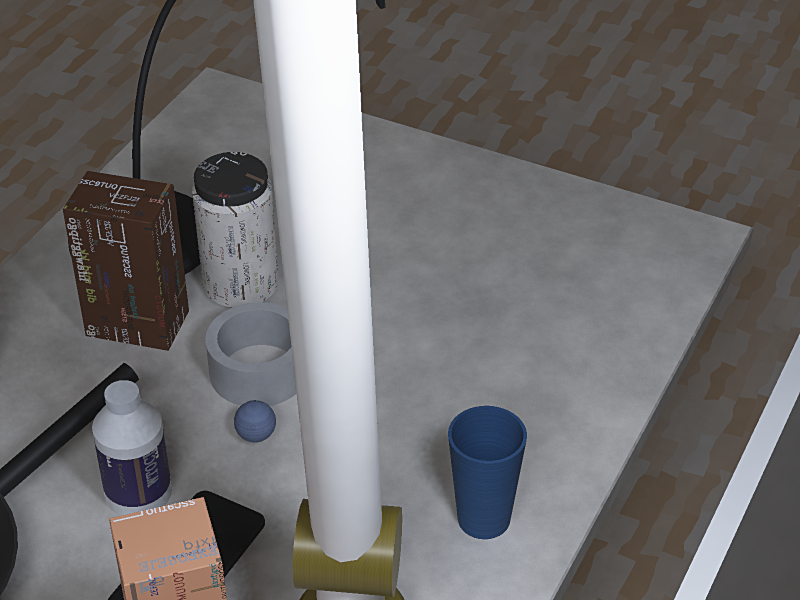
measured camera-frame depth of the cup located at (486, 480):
1.44 m
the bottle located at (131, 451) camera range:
1.47 m
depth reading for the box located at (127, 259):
1.62 m
